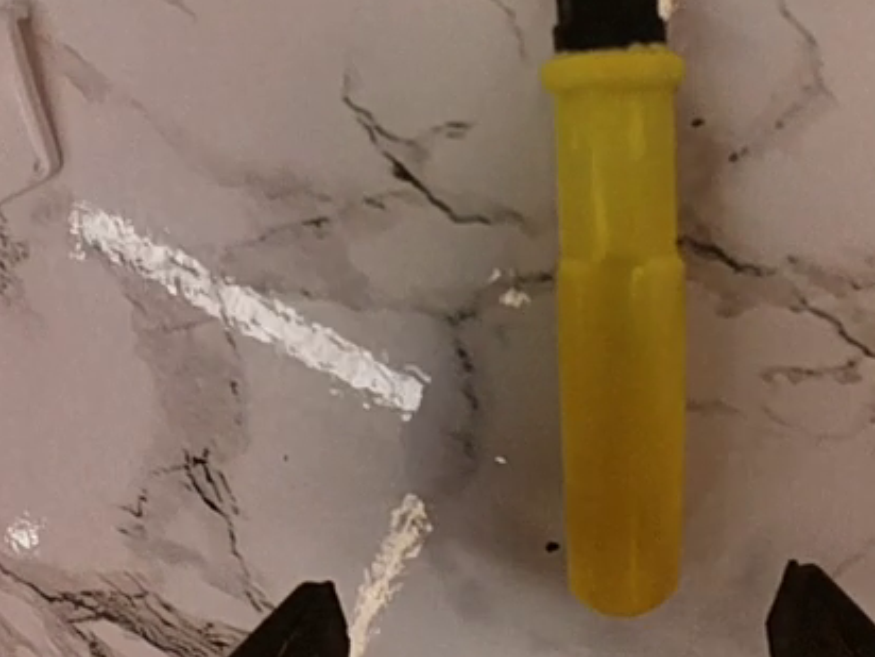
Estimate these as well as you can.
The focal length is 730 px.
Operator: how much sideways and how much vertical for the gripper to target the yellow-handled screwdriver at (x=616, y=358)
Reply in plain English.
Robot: 0.7 cm right and 3.5 cm up.
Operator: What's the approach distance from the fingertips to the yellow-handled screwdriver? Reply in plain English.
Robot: Something like 1.3 cm.
